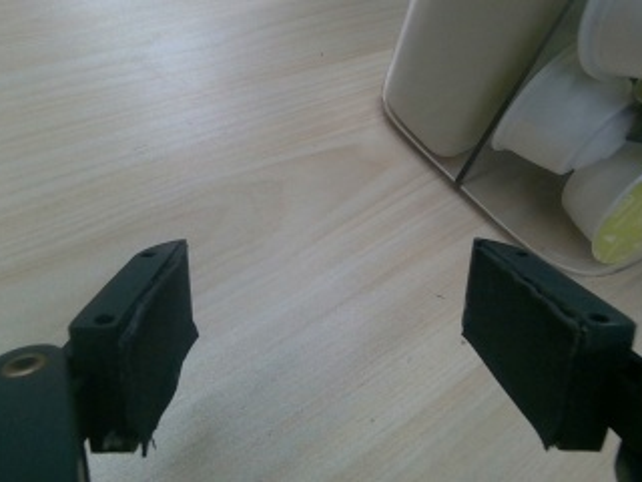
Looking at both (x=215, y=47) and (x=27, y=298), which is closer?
(x=27, y=298)

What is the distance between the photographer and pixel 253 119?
0.726ft

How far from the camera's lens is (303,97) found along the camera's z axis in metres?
0.239

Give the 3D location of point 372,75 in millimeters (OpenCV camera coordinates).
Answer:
(30, -99, 263)

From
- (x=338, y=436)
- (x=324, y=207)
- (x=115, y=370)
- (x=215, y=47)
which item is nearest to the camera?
(x=115, y=370)

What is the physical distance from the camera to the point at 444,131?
0.662 ft

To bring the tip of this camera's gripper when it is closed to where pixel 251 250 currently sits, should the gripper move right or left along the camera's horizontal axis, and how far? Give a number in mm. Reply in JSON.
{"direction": "left", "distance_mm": 29}

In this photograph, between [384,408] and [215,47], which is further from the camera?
[215,47]

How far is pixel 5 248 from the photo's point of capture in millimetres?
156

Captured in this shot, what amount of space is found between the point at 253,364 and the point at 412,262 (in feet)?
0.265

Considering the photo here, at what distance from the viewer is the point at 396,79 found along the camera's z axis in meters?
0.216

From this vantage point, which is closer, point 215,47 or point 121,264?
point 121,264

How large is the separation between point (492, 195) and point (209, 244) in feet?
0.445

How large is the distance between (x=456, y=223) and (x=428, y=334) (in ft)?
0.197

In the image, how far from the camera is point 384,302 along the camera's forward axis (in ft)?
0.578

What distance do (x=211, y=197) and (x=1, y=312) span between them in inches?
3.53

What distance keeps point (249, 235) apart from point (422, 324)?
7.8cm

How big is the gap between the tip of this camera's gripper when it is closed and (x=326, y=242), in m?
0.074

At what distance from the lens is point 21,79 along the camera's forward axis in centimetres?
20.8

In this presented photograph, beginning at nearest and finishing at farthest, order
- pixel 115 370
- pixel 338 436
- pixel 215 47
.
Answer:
pixel 115 370 < pixel 338 436 < pixel 215 47

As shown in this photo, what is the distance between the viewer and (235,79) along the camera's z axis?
23.8 cm

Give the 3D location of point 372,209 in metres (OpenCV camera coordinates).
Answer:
(0.023, -0.014, 0.202)

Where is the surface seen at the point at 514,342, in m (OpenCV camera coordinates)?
(0.033, 0.017, 0.076)

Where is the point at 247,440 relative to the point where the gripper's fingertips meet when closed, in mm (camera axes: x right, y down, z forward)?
(-24, 57, 24)

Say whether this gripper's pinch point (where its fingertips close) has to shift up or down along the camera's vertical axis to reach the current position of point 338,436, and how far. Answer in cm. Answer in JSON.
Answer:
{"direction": "down", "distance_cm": 5.7}

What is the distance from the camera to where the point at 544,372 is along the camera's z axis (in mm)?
68

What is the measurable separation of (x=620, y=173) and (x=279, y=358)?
0.146 metres
